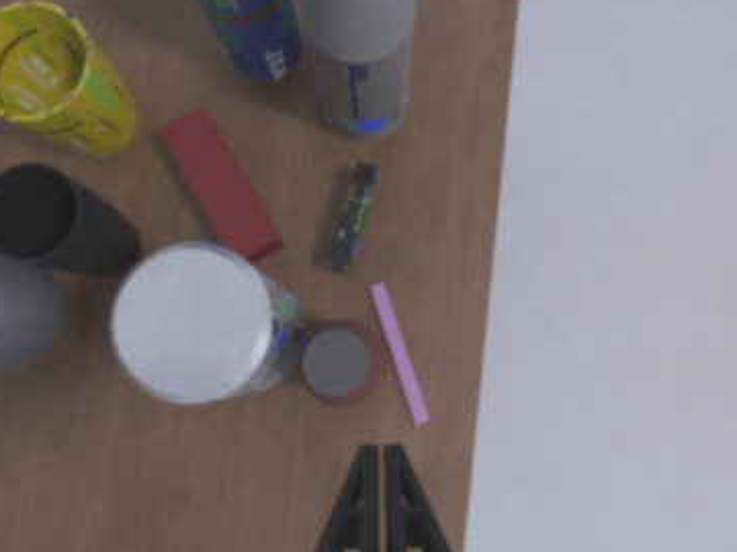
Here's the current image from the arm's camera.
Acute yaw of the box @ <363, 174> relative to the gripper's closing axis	73 degrees
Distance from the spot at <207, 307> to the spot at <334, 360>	62 mm
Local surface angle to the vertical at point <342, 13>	28 degrees
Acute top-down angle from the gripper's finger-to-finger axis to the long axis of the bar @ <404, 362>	73 degrees
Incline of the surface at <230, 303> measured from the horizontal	0 degrees
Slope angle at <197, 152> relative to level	0 degrees
